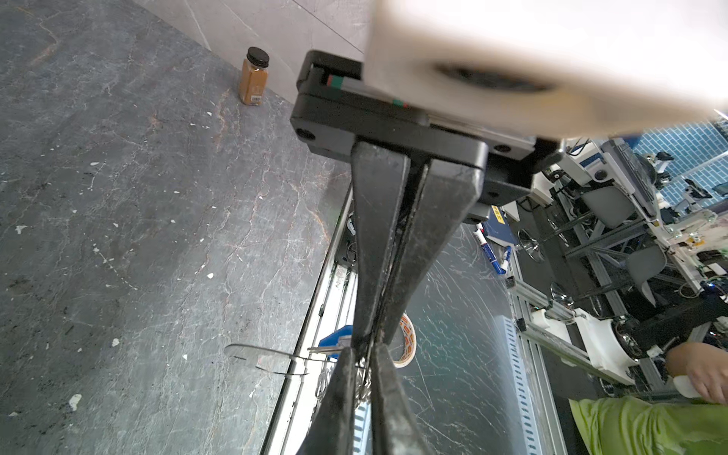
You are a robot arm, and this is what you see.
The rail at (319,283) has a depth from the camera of 44.4 cm.
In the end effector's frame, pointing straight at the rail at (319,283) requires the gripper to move down.
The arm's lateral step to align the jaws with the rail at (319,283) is 7.2 cm to the left.
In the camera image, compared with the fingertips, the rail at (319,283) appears higher.
